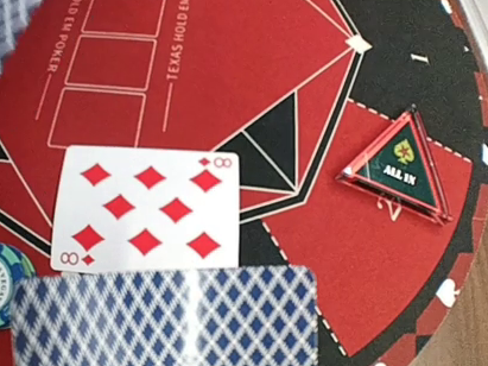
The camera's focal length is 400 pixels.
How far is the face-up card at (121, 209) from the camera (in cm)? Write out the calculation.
Real size ≈ 8.5 cm
Edges: (56, 208), (237, 212)
Apparent size = sqrt((237 - 56)^2 + (212 - 208)^2) = 181 px
Distance from the camera = focal length * real size / apparent size = 400 * 8.5 / 181 = 18.8 cm
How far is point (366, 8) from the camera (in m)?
0.237
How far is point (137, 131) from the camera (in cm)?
19.6
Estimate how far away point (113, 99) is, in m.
0.202
